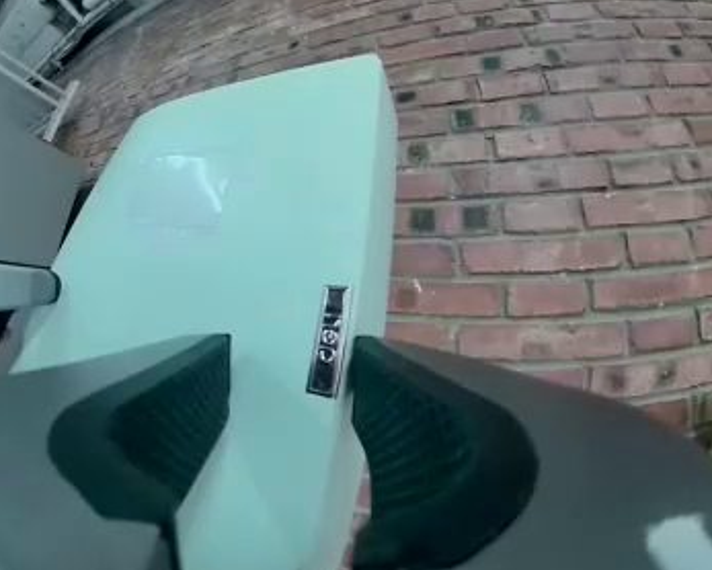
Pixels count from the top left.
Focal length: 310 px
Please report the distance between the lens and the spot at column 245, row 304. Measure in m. Approximately 0.114m.
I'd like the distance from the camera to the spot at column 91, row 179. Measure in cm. Approximately 77.0cm.
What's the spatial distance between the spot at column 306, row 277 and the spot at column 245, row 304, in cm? Approximately 2.6cm.
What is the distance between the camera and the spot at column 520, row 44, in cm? Approximately 43.6cm.
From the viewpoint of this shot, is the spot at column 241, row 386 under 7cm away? Nope.
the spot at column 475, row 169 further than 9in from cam Yep.
